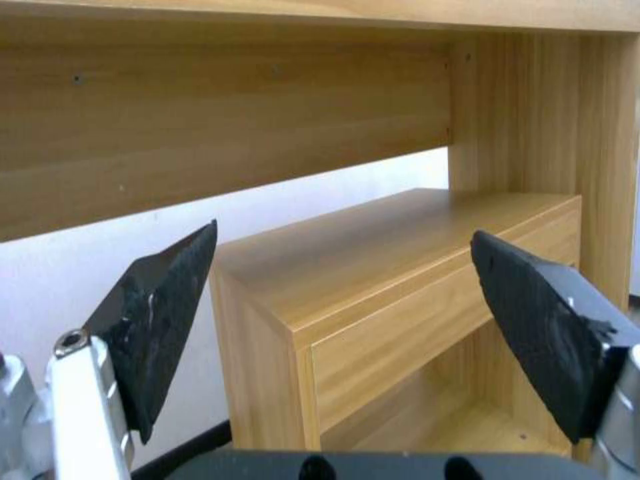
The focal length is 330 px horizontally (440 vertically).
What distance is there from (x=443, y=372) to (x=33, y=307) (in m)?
1.069

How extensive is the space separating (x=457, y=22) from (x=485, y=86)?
48.9 centimetres

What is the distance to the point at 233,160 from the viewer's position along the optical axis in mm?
534

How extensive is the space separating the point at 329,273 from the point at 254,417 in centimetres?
22.5

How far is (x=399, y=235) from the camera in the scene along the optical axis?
58.3 cm

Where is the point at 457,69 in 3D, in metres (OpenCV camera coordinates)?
(0.359, -0.339, 0.843)

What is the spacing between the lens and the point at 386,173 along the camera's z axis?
1.269 metres

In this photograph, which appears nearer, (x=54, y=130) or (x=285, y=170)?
(x=54, y=130)

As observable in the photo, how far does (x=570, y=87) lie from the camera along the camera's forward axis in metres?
0.642

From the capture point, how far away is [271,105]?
0.559 meters

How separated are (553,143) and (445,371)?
537mm

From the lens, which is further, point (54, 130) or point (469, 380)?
point (469, 380)

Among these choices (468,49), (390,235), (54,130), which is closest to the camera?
(54,130)

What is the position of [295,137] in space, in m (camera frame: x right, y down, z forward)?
(-0.044, -0.145, 0.594)

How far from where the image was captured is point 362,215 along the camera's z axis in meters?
0.742

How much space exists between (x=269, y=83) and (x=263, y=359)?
1.115ft

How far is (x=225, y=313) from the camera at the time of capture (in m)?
0.581

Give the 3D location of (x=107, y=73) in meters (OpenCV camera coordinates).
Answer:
(-0.279, -0.167, 0.422)

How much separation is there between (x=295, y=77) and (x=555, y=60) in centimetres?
53.4

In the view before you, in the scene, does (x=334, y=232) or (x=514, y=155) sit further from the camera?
(x=514, y=155)

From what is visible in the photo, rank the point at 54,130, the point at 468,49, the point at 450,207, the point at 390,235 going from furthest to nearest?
1. the point at 468,49
2. the point at 450,207
3. the point at 390,235
4. the point at 54,130

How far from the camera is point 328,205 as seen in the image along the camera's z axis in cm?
114.4

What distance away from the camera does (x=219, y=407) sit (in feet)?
3.218
